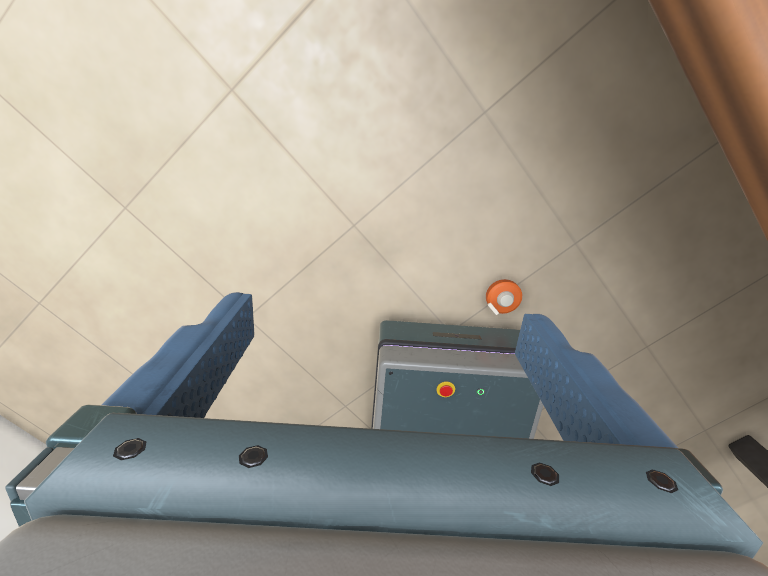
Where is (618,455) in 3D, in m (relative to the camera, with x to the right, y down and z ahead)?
(0.044, 0.031, 0.073)

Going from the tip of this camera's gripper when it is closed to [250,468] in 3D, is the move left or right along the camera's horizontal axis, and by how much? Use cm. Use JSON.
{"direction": "left", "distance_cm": 2.3}

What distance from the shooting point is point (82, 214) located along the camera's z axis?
1.090m

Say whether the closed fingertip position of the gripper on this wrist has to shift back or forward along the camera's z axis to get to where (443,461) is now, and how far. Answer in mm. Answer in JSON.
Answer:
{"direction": "back", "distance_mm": 95}

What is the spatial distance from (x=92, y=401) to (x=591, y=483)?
1.686 m

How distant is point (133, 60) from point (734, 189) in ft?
5.194

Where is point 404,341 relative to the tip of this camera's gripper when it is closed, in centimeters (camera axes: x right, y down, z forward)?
(5.4, 13.0, 89.7)

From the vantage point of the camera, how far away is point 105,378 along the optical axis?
1.306m

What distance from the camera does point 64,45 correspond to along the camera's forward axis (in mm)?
932

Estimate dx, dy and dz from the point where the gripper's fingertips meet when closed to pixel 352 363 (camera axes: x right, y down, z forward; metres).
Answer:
(-0.105, 0.232, 1.113)

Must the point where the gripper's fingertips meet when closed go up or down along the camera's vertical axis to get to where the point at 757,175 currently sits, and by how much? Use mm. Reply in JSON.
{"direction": "up", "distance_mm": 108}

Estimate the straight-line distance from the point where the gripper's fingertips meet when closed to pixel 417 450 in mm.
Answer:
94

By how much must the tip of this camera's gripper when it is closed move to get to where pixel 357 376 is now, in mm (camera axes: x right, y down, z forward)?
(-90, 279, 1133)

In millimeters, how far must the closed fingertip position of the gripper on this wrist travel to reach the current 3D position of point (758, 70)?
317

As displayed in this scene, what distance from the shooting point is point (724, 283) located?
3.801ft

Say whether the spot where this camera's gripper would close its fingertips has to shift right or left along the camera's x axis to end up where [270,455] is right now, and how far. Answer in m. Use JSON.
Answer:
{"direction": "left", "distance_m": 0.021}

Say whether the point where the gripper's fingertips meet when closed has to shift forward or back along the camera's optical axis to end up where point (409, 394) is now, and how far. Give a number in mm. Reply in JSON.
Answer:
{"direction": "forward", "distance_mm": 842}

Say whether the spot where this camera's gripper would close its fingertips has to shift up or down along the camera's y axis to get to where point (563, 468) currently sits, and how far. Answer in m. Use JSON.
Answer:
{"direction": "down", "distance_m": 0.017}

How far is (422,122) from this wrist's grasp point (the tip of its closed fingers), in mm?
943

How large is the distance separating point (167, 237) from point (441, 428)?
0.936 meters
